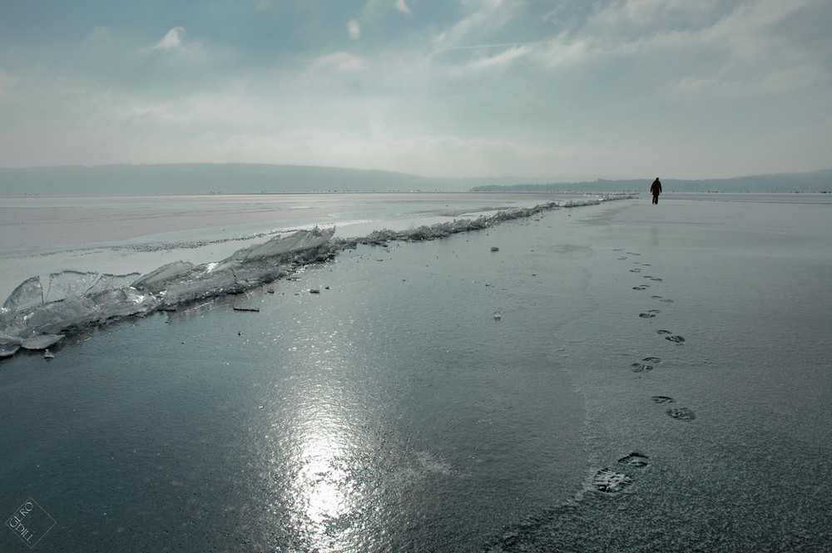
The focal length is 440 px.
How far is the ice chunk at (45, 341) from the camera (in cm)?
343.0
